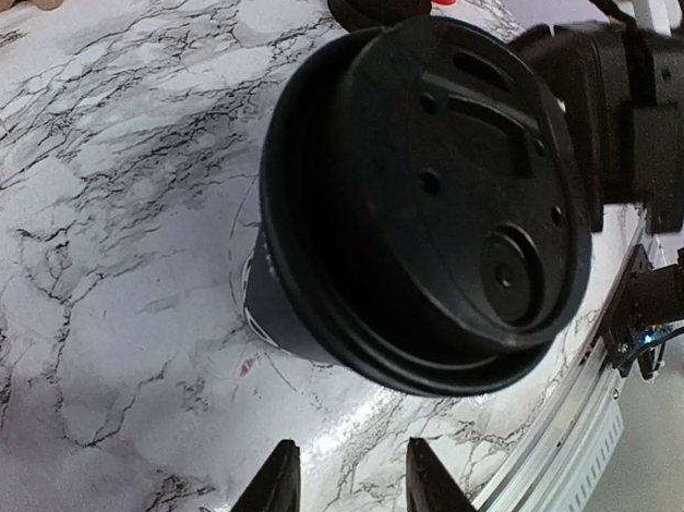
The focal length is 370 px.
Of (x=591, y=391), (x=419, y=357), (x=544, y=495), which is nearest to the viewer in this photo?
(x=419, y=357)

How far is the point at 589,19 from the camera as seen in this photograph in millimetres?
370

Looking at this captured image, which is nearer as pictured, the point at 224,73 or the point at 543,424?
the point at 224,73

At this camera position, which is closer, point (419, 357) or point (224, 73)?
point (419, 357)

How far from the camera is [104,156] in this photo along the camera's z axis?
14.9 centimetres

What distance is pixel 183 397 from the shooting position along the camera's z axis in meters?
0.138

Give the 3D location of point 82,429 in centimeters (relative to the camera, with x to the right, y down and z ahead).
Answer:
(-10.8, 7.1, 11.4)

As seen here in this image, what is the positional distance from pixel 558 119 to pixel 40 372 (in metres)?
0.205

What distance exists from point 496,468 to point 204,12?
1.150ft

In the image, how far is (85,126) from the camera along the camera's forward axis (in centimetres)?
14.7

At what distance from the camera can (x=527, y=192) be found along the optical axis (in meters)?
0.069

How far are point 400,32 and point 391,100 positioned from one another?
19 millimetres

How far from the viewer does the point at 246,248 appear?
168 millimetres

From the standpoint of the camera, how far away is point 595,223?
4.08 inches

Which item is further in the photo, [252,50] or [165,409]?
[252,50]

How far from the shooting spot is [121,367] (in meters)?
0.130

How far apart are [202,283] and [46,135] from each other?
0.115m

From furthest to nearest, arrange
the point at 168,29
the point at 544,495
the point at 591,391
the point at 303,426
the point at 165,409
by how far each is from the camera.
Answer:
the point at 591,391, the point at 544,495, the point at 168,29, the point at 303,426, the point at 165,409

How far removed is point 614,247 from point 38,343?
0.488 metres

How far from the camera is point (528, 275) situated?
65 millimetres

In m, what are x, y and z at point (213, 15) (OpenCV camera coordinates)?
(-0.085, -0.158, 0.198)

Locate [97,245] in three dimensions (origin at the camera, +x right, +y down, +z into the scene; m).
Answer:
(-0.108, -0.005, 0.139)

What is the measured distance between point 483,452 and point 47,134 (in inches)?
11.82
